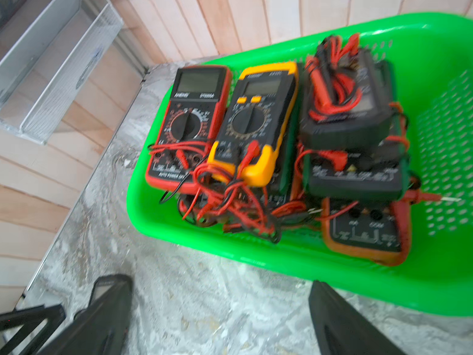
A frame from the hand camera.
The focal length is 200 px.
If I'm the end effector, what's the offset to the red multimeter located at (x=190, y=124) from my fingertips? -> 4.5 centimetres to the left, then 2.4 centimetres up, then 21.9 centimetres forward
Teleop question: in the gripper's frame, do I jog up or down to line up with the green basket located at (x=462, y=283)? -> Down
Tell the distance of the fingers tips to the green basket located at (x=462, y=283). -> Approx. 15.9 centimetres
